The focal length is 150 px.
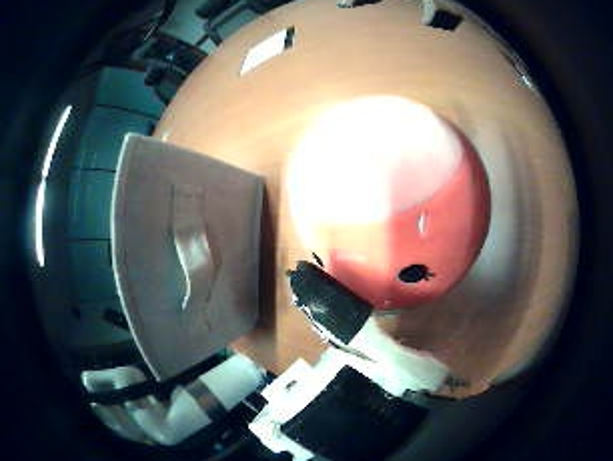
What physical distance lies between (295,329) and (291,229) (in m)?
0.13

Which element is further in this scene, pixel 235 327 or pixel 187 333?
pixel 235 327

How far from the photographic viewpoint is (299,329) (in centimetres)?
17.3

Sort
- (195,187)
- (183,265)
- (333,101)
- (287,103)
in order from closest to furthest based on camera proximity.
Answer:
(183,265) < (195,187) < (333,101) < (287,103)

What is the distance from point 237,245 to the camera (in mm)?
161

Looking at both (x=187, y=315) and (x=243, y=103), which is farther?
(x=243, y=103)

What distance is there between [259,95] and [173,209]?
252 millimetres

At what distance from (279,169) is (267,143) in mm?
51

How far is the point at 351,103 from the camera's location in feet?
0.46

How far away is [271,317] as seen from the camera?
0.19m

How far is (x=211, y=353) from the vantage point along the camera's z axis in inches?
4.93

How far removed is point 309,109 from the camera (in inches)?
6.37

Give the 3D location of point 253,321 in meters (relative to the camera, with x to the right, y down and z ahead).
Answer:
(-0.077, 0.134, 0.193)

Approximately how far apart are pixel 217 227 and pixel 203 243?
0.102ft

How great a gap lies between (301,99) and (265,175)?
12.2 centimetres

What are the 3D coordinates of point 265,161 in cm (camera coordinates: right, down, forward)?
(-5.6, -9.6, 19.2)

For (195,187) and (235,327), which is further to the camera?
(235,327)

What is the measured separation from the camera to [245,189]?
165 millimetres

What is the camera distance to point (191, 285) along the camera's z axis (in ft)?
0.30

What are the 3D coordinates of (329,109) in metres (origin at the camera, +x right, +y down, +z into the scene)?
(0.029, -0.148, 0.151)

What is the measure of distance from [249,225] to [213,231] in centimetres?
4.9

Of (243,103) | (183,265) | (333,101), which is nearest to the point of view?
(183,265)

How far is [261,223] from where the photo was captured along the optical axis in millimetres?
195
